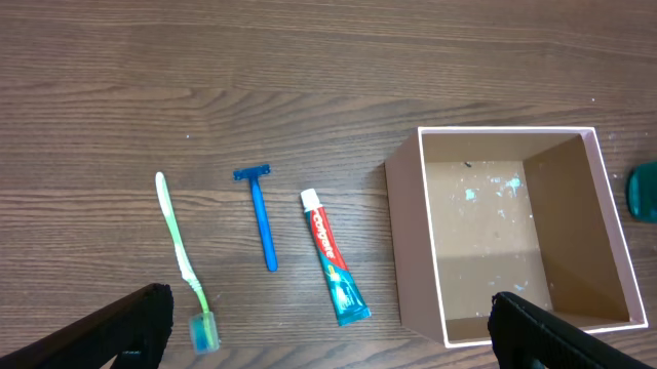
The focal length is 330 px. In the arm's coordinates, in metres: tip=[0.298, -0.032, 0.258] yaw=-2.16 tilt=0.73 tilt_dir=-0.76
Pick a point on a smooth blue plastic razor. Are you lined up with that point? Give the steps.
Smooth blue plastic razor: pixel (249, 173)
Going straight down, the gripper lands at: (290, 282)
Offset right in the image ≈ -0.049 m
Offset up in the image ≈ 0.114 m
Image right, in the arm's axes = (cos(yaw), sin(yaw)) = (cos(-2.16), sin(-2.16)) = (-0.556, -0.831)
Image up, in the arm's axes = (-sin(yaw), cos(yaw)) = (0.831, -0.556)
Move = offset right × image right + offset up × image up = -0.049 × (-0.556, -0.831) + 0.114 × (0.831, -0.556) = (0.122, -0.023) m
Goal = tip + move = (0.298, -0.032) + (0.122, -0.023) = (0.420, -0.055) m
Distance to move = √(0.122² + (-0.023)²) = 0.124 m
Lined up (within 0.02 m)? 0.124 ≥ 0.02, so no
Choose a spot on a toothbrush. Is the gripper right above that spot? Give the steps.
Toothbrush: pixel (201, 322)
Going straight down, the gripper lands at: (290, 282)
Offset right in the image ≈ -0.085 m
Offset up in the image ≈ -0.037 m
Image right, in the arm's axes = (cos(yaw), sin(yaw)) = (cos(-2.16), sin(-2.16)) = (-0.556, -0.831)
Image up, in the arm's axes = (-sin(yaw), cos(yaw)) = (0.831, -0.556)
Move = offset right × image right + offset up × image up = -0.085 × (-0.556, -0.831) + (-0.037) × (0.831, -0.556) = (0.017, 0.091) m
Goal = tip + move = (0.298, -0.032) + (0.017, 0.091) = (0.315, 0.059) m
Distance to move = √(0.017² + 0.091²) = 0.093 m
Lined up (within 0.02 m)? 0.093 ≥ 0.02, so no
